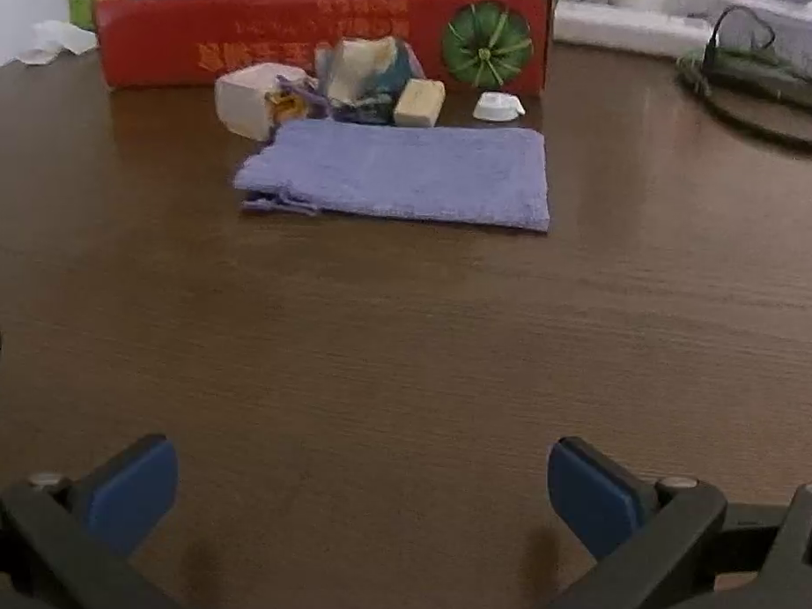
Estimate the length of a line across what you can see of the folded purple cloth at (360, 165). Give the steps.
Actual span ≈ 14.8 cm
Opposite edges: (248, 156), (546, 181)
Apparent span = √((546 - 248)² + (181 - 156)²) = 299 px
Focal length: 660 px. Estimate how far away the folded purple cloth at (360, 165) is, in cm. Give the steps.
Depth = focal length × actual span / apparent span = 660 × 14.8 / 299 = 32.7 cm
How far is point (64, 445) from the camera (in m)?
0.190
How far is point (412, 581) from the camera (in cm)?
15.3
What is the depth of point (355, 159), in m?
0.324
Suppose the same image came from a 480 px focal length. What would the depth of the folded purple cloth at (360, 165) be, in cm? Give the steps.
Depth = focal length × actual span / apparent span = 480 × 14.8 / 299 = 23.8 cm
